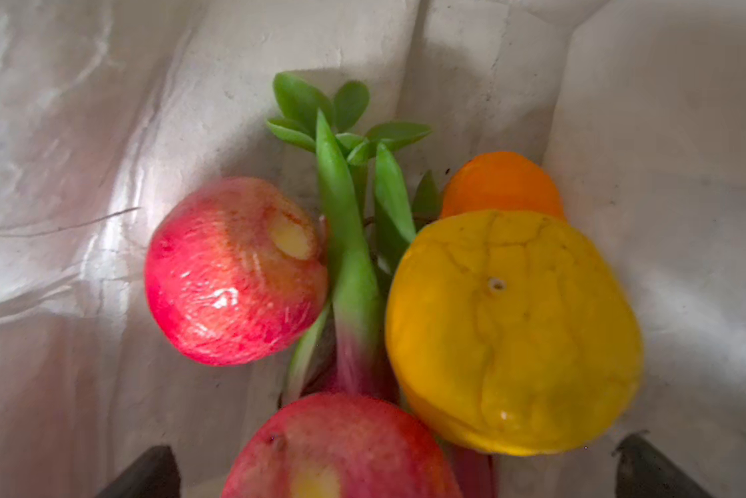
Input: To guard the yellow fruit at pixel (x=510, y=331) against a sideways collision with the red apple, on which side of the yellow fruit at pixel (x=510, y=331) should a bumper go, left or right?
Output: Left
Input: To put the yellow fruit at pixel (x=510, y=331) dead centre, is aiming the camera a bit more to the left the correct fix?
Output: No
